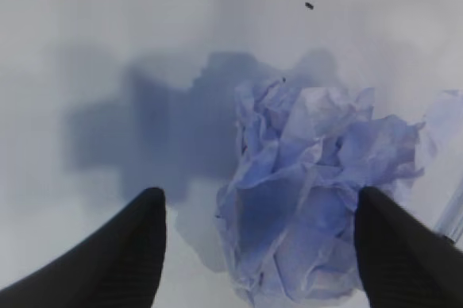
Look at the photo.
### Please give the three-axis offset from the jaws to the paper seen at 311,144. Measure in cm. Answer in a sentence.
The fingertips will meet the paper seen at 311,144 after a gripper-frame move of 1.7 cm to the right, 1.6 cm up and 1.7 cm forward.

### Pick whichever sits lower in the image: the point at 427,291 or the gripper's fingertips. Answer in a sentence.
The point at 427,291 is lower in the image.

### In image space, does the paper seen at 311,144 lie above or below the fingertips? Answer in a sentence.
In the image, the paper seen at 311,144 is above the fingertips.

